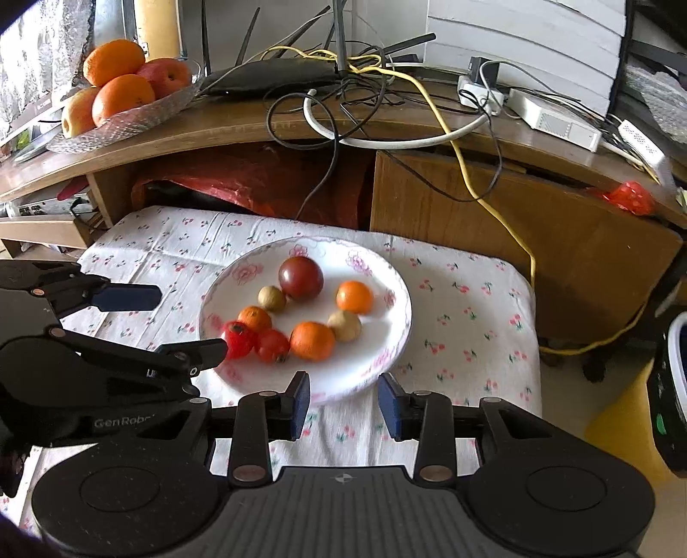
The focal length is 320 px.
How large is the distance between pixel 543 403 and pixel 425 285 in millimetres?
393

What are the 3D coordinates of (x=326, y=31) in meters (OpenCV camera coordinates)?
(-0.036, -0.512, 0.440)

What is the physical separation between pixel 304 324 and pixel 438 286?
0.148 m

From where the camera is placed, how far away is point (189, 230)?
38.1 cm

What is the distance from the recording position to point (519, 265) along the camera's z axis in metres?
0.341

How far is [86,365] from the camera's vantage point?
9.2 cm

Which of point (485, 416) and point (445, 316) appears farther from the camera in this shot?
point (445, 316)

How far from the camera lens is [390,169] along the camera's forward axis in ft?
0.994

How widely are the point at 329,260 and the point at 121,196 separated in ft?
1.207

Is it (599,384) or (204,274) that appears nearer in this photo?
(204,274)

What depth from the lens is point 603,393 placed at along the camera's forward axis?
483mm

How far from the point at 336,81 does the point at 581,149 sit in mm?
337

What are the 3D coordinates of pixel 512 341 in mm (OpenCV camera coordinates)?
(159, 37, 272)

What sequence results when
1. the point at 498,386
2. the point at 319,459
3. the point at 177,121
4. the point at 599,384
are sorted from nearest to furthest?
the point at 319,459, the point at 498,386, the point at 177,121, the point at 599,384

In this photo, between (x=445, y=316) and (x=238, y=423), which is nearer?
(x=238, y=423)

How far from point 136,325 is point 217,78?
1.198 feet

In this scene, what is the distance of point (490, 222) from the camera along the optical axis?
31.8cm

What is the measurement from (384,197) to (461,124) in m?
0.119

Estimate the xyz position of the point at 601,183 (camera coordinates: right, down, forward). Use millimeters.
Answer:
(286, -134, 251)

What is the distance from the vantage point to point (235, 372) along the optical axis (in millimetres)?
241

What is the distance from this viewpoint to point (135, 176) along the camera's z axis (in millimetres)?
406

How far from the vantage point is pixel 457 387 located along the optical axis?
24.8 cm

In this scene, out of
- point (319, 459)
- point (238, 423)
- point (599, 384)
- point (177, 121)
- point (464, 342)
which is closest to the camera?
point (238, 423)
